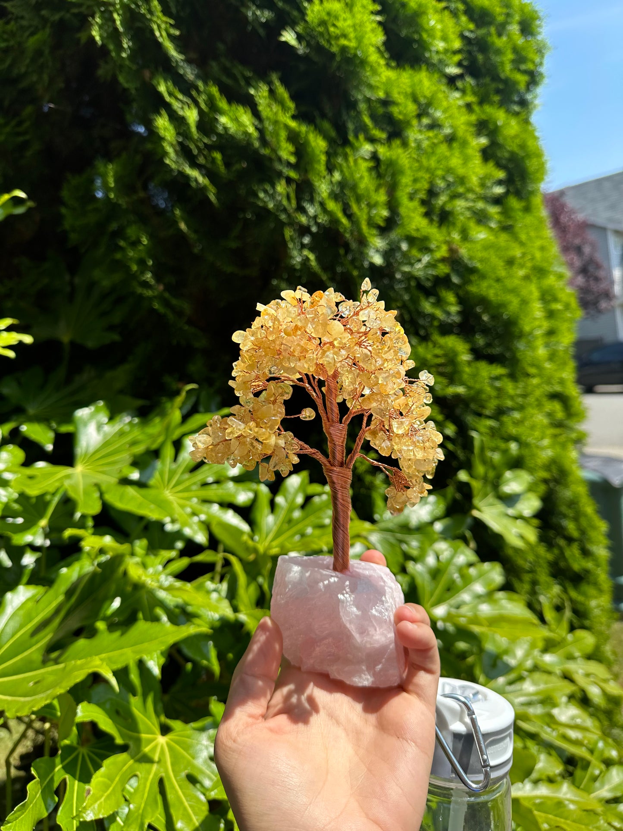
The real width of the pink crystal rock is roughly 2.4 inches.
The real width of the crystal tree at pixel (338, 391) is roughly 4.1 inches.
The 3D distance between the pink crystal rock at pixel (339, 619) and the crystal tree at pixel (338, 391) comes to 4.0 inches.
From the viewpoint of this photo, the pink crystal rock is 12.4 inches away.
